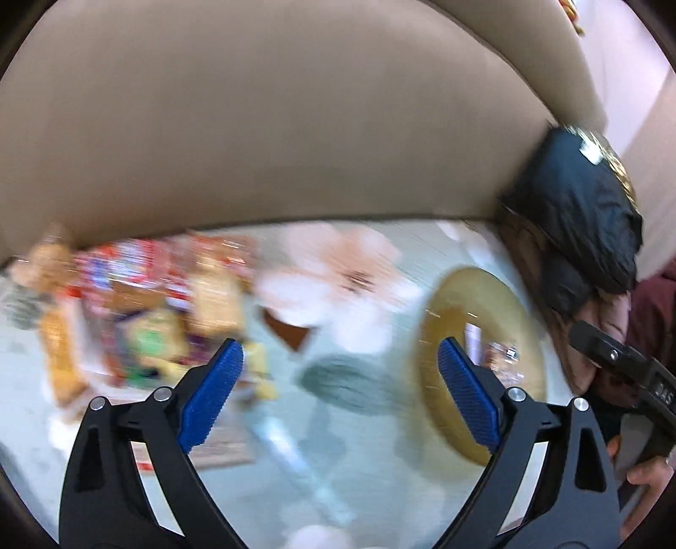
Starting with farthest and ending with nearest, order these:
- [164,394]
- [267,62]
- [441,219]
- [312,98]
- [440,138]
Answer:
1. [441,219]
2. [440,138]
3. [312,98]
4. [267,62]
5. [164,394]

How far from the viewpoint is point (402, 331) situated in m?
0.308

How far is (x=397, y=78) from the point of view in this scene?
0.706 ft

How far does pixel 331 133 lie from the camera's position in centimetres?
24.5

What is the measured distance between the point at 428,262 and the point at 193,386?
385 mm

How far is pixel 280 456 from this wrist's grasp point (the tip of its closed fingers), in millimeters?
143

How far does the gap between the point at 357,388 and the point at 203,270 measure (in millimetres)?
196

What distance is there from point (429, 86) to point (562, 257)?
42.8 cm

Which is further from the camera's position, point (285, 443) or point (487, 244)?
point (487, 244)

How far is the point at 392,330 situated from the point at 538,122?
0.488 meters

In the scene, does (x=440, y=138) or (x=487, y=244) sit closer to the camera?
(x=440, y=138)

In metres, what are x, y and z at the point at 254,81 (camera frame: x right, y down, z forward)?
(-0.072, -0.167, 0.170)

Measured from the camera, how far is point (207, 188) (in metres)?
0.243

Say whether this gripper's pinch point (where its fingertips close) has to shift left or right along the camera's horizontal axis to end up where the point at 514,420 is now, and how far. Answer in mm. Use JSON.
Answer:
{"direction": "right", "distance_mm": 50}

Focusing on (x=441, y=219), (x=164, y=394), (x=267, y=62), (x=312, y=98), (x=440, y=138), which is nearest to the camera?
(x=164, y=394)

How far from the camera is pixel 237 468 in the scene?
16.5cm

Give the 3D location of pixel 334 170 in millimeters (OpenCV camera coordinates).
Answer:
(-5, -124, 291)

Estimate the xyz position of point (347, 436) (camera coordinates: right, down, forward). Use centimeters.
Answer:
(0.9, 15.0, 21.3)

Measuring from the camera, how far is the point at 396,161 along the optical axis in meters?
0.311

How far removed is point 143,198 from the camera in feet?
0.695

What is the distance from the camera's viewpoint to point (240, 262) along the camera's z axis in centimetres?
27.4

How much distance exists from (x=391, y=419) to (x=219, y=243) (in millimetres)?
258

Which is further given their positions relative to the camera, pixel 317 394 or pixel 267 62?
pixel 317 394

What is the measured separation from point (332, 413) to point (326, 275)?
159 mm

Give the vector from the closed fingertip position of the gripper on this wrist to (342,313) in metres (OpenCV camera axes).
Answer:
(0.004, 0.008, 0.165)

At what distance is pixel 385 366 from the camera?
273mm

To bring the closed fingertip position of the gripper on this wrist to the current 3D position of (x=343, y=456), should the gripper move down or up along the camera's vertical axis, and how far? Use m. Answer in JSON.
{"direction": "down", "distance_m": 0.131}
